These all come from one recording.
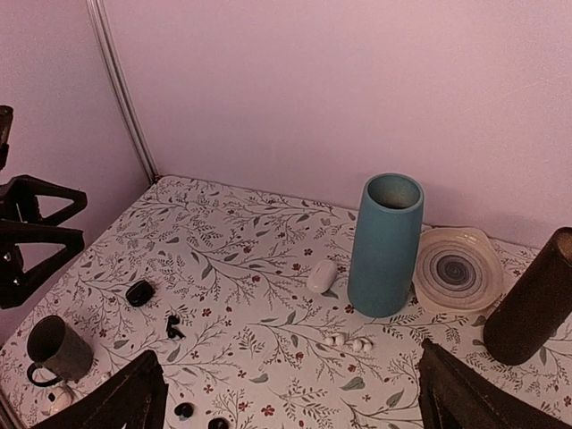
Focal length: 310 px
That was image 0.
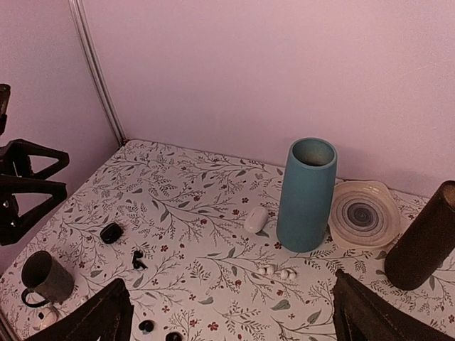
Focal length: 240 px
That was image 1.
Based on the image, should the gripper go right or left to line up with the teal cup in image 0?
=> right
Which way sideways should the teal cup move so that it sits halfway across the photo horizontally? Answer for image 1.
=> left
